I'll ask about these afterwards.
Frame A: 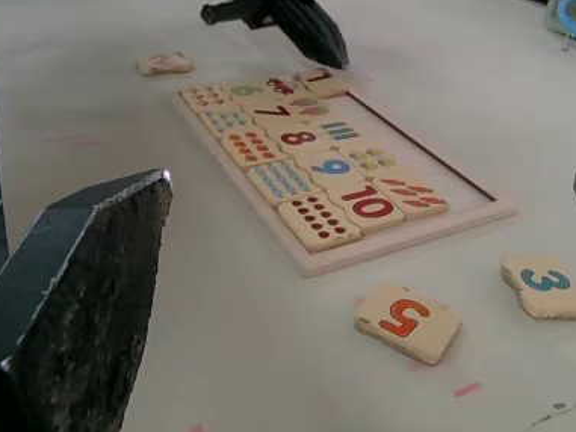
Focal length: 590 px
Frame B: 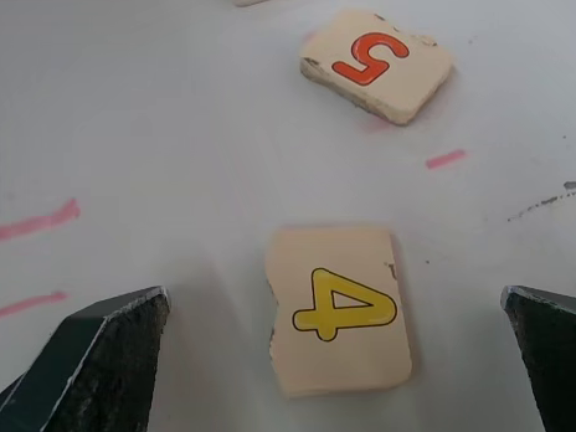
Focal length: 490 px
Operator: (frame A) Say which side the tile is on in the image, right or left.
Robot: right
